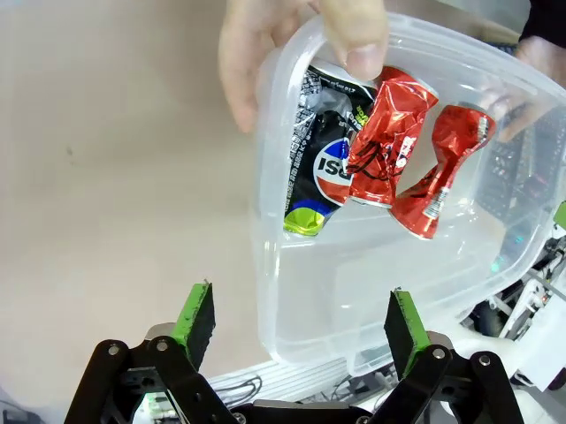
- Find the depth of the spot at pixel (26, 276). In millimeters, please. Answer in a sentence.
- It's 306 mm away.
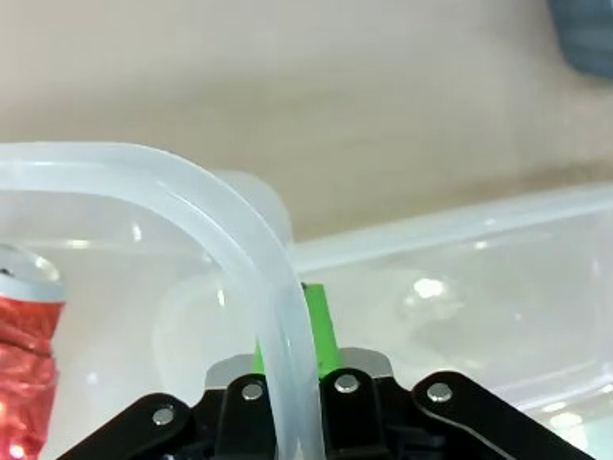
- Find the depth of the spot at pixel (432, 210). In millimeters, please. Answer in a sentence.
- It's 375 mm away.
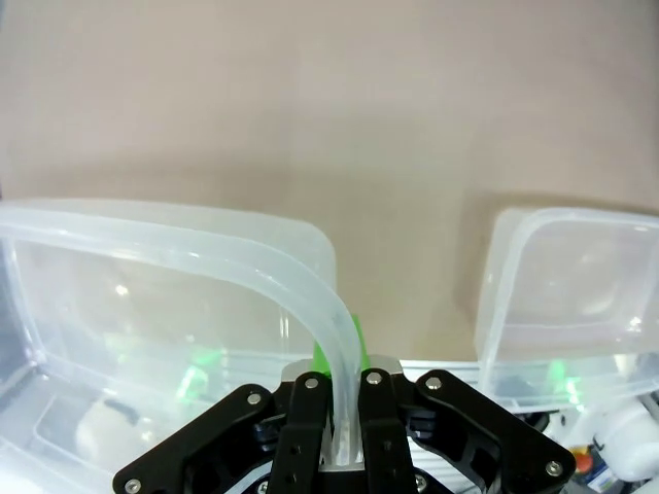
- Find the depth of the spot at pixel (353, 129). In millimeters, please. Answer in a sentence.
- It's 335 mm away.
